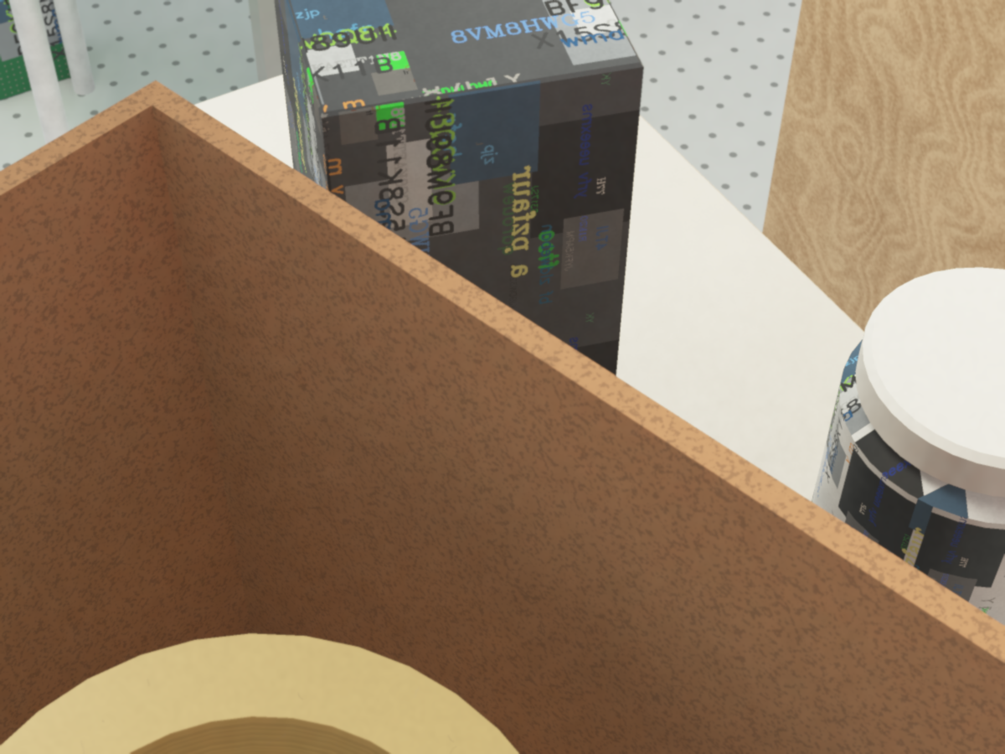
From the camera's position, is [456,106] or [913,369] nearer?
[456,106]

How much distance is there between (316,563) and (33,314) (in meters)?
0.104

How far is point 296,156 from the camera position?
1.377 feet

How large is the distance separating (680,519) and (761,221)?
1.789 meters

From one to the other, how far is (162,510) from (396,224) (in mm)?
94

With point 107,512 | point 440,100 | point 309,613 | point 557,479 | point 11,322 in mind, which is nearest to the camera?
point 557,479

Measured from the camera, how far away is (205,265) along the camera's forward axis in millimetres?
348

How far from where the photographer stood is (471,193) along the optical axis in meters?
0.367

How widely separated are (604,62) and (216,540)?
6.42 inches

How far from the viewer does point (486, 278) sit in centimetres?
38.8

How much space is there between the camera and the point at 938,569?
43.7 cm

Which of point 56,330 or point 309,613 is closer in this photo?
point 56,330

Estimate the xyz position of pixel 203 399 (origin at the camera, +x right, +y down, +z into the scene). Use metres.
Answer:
(-0.071, 0.005, 0.387)

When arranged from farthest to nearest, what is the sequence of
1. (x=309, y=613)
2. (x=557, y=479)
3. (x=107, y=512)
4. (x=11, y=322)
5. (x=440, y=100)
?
(x=309, y=613), (x=107, y=512), (x=440, y=100), (x=11, y=322), (x=557, y=479)

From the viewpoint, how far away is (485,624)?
0.352 metres

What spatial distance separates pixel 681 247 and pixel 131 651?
28.4 centimetres

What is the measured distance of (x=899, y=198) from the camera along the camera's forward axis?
847 mm

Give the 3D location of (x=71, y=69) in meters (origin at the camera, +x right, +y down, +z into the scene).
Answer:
(-0.572, -0.407, 2.158)

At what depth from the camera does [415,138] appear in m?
0.351

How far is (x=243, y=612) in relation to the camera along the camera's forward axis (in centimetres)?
45.3

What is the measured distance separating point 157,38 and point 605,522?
6.891ft

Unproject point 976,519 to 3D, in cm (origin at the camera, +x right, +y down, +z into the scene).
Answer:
(12.2, 3.7, 41.9)

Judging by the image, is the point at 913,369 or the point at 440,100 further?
the point at 913,369
